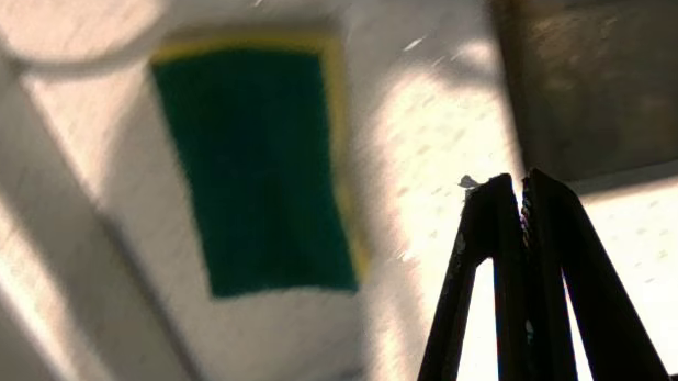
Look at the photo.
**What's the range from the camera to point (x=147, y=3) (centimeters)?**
25.1 cm.

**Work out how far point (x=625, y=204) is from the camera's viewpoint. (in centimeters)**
About 25.7 cm from the camera.

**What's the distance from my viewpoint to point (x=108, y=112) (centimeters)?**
Estimated at 27.2 cm.

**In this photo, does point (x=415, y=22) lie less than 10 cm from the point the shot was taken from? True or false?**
false

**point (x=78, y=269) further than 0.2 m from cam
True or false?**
true

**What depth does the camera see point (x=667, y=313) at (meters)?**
Maybe 0.278 m.

